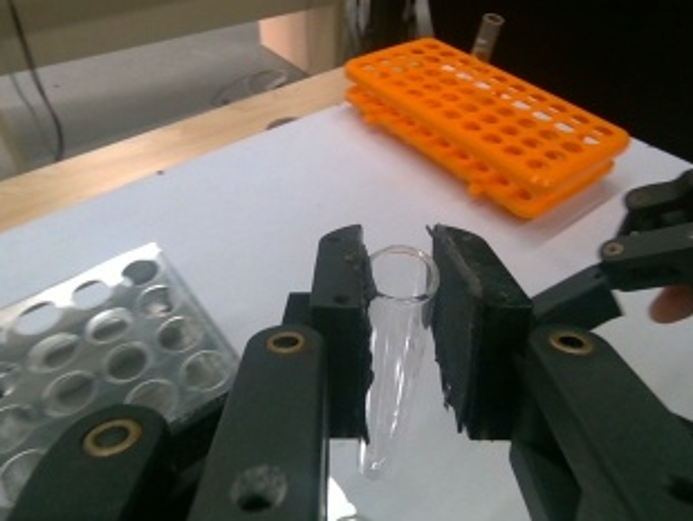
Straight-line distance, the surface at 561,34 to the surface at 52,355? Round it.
1.21 m
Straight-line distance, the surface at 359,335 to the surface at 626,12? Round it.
1.14 m
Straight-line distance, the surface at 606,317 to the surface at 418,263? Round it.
0.10 m
